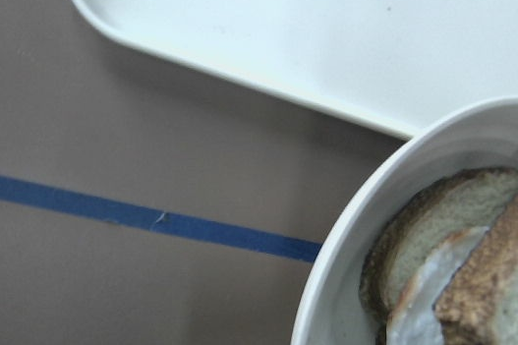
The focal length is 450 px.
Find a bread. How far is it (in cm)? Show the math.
Pixel: (465, 201)
Endpoints: (359, 296), (498, 168)
Apparent span = √((498 - 359)² + (296 - 168)²) = 189 px
Actual span ≈ 8.2 cm
Depth = focal length × actual span / apparent span = 450 × 8.2 / 189 = 19.5 cm
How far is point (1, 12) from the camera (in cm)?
19.1
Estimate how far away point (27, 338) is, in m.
0.198
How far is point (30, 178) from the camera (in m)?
0.196
